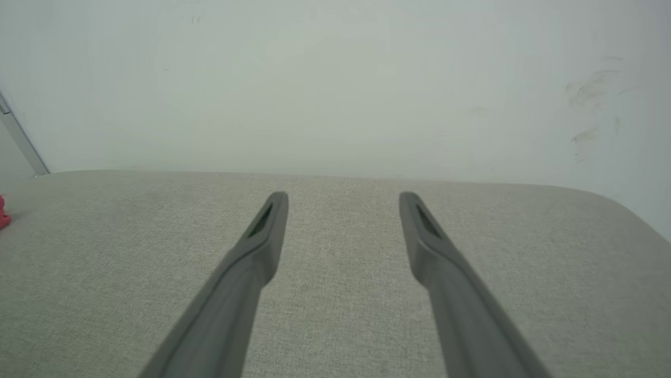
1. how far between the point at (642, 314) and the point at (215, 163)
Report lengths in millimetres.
766 millimetres
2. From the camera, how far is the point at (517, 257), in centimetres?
29.1 centimetres
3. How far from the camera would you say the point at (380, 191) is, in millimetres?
417 millimetres
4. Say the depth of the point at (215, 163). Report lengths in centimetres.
70.6 centimetres
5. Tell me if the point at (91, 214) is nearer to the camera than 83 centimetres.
Yes
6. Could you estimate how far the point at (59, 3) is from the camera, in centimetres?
56.7 centimetres
